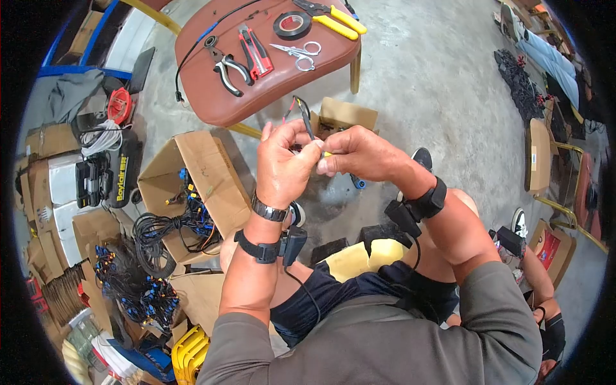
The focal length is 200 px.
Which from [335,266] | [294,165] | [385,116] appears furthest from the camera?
[385,116]

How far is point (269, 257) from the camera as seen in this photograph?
0.284 metres

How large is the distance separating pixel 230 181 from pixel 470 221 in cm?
67.3

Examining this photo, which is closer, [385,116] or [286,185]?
[286,185]

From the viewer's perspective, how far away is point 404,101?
666 millimetres

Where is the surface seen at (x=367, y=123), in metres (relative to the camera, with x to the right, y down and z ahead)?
(0.186, -0.245, 0.623)

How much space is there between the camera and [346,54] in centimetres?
28.6

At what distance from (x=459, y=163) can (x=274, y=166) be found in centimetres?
84.8

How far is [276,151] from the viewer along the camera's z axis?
23.9 cm

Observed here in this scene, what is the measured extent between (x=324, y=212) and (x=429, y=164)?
1.572ft

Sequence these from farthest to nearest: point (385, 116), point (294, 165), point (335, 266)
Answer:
point (385, 116) > point (335, 266) > point (294, 165)

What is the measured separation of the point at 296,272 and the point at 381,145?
0.319 metres

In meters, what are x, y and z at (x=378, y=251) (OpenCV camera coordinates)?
(0.191, 0.161, 0.537)

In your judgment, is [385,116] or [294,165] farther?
[385,116]

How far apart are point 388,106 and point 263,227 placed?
0.680 meters

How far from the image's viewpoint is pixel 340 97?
2.268ft

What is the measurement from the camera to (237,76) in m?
0.301

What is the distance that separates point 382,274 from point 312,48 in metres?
0.537

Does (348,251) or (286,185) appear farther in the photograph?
(348,251)

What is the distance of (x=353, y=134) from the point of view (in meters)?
0.261

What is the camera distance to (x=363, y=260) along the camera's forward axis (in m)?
0.539

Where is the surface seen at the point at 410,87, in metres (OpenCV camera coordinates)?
(0.395, -0.442, 0.643)

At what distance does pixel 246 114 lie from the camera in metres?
0.354
